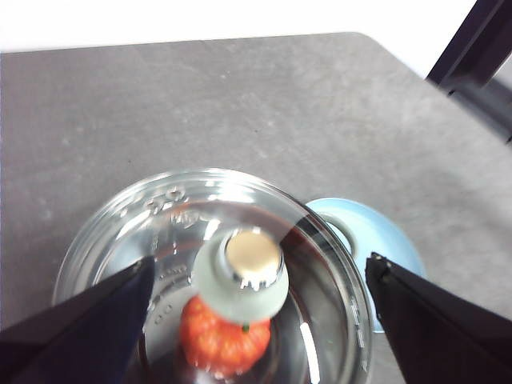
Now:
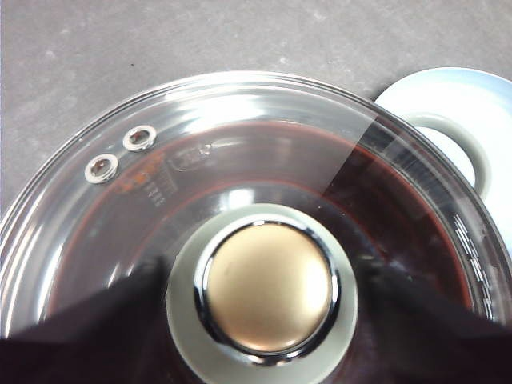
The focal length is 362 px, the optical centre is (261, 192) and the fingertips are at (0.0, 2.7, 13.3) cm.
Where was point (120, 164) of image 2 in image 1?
[163, 206]
